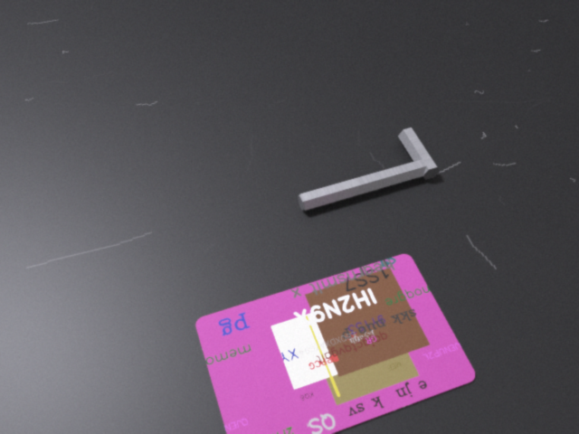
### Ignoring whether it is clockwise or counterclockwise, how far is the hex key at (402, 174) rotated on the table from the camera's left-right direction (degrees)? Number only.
20

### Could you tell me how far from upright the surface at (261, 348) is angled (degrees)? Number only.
90

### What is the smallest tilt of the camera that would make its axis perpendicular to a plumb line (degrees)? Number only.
55

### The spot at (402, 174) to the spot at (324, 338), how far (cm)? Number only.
7.9

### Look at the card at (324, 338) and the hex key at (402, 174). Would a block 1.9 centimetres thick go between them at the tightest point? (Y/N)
Y

